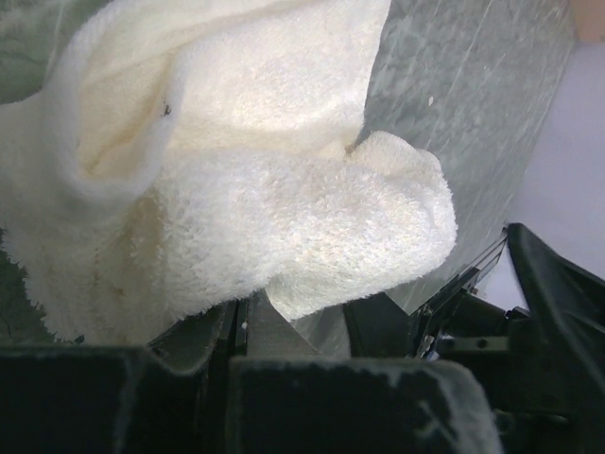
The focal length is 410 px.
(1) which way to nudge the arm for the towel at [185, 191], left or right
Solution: left
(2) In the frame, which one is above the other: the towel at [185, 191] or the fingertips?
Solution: the towel at [185, 191]
